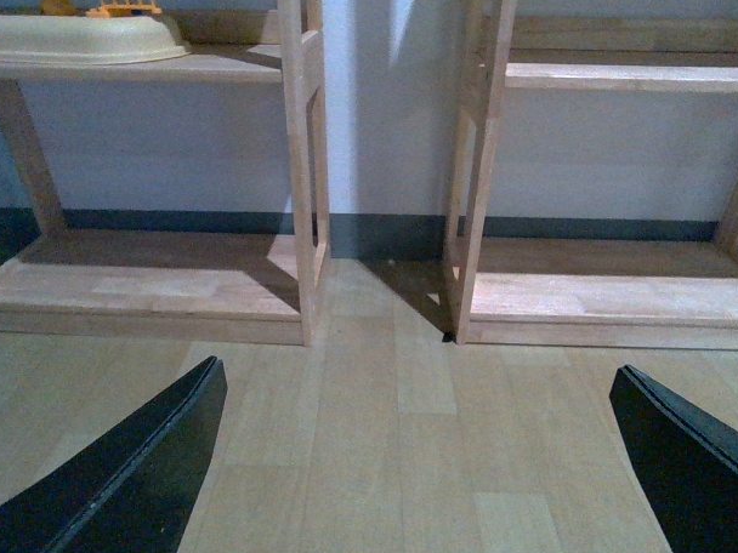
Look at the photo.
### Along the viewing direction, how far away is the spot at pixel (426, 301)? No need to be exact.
Looks like 40 inches.

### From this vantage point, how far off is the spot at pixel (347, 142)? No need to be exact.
That's 39 inches.

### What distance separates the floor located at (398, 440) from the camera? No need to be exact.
Its depth is about 28 inches.

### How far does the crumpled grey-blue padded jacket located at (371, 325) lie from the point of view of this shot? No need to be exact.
The camera can't see the crumpled grey-blue padded jacket from here.

